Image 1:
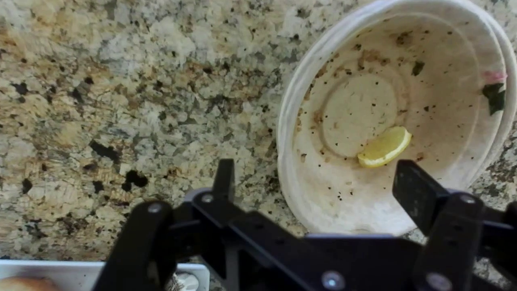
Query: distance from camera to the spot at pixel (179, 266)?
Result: The spot at pixel (179, 266) sits about 31.9 centimeters away.
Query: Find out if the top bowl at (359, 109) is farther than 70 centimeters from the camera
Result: No
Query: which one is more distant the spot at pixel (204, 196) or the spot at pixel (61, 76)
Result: The spot at pixel (61, 76) is farther.
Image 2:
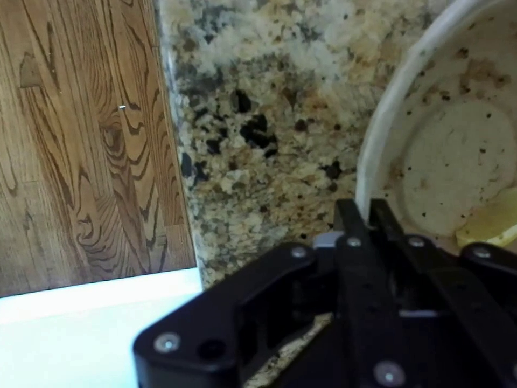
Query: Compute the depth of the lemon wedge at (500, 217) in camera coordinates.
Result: Looks like 20.5 centimeters.
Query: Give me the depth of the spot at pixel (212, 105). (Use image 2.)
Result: Depth: 22.1 centimeters.
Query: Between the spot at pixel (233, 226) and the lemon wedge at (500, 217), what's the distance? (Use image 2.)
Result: I get 15.0 centimeters.
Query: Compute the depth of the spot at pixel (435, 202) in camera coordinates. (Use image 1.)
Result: 12.6 centimeters or so.
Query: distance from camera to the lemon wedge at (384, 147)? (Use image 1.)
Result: 28.9 centimeters or so.
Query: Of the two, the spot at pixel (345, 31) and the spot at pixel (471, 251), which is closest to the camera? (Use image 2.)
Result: The spot at pixel (471, 251) is nearer the lens.
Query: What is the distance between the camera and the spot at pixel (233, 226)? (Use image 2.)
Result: I'd say 23.8 centimeters.
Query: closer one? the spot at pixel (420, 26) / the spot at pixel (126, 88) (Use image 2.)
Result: Looks like the spot at pixel (420, 26).
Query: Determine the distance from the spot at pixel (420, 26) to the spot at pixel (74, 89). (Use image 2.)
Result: Around 106.2 centimeters.
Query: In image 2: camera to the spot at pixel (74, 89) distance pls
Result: Somewhere near 109.2 centimeters.
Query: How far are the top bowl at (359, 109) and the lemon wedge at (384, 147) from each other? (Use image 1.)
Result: Looks like 4.6 centimeters.
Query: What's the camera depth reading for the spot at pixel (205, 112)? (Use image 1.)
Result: Somewhere near 28.9 centimeters.
